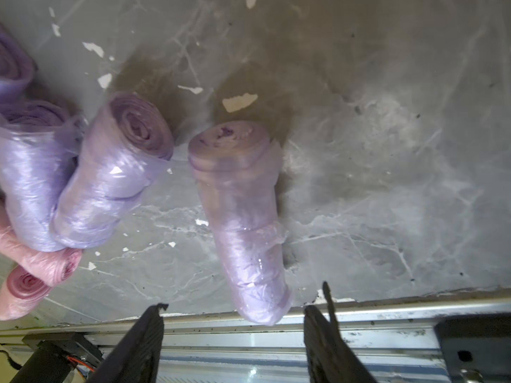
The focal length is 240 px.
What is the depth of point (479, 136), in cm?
9.1
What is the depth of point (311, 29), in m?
0.09
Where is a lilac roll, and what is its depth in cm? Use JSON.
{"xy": [235, 159], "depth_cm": 8.8}
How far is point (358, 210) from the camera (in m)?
0.12
